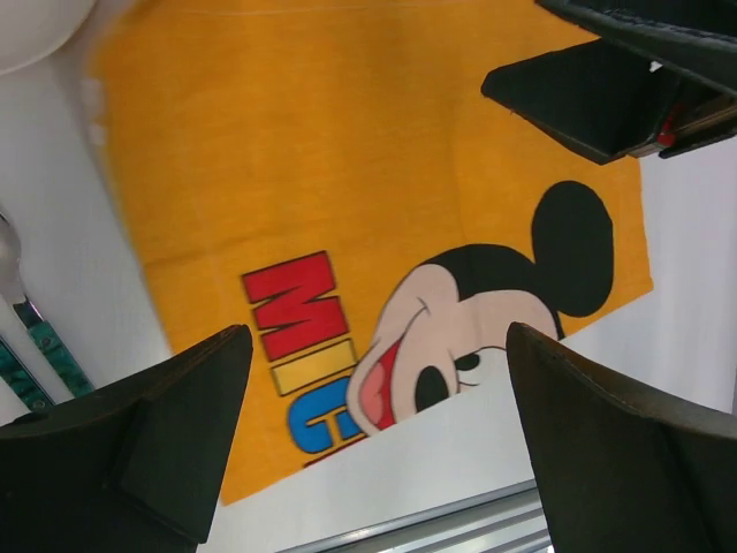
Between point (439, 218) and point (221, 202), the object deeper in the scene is point (439, 218).
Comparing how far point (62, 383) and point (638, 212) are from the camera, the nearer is point (62, 383).
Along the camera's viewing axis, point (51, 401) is 30 cm out.
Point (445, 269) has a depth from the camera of 43 cm.
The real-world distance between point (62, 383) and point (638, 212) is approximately 62 cm.
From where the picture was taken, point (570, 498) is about 10 cm away.
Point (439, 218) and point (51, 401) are 33 cm apart.
